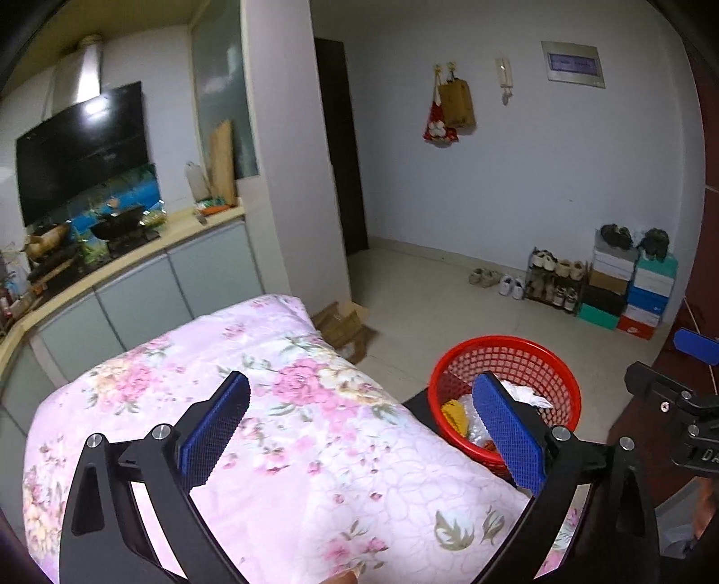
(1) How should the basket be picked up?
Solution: Grip its rim and keep it level
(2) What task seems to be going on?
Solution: Possibly handling or tidying fabric
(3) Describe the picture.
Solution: Black grippers with blue pads reach over a pink floral cloth, with a red basket, shoes and shoe boxes on the floor behind and a kitchen counter with a stove on the left.
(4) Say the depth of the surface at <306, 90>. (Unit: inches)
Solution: ~33.5 inches
